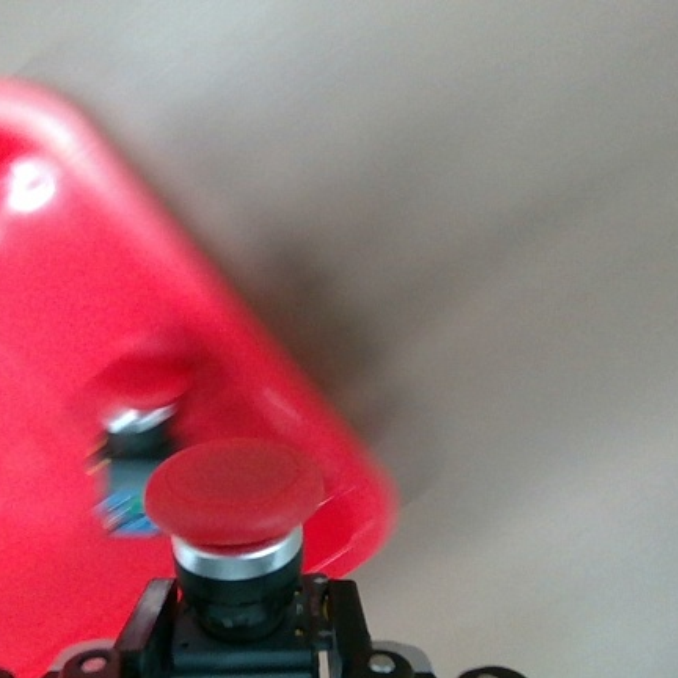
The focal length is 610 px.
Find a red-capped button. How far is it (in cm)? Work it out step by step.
Pixel: (223, 493)
Opposite edges: (146, 493), (324, 493)
Apparent size = 324 - 146 = 178 px
Actual size ≈ 3.8 cm
Distance from the camera = focal length × actual size / apparent size = 610 × 3.8 / 178 = 13.0 cm
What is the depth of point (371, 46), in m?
0.234
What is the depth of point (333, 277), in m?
0.273
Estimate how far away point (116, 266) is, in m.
0.259
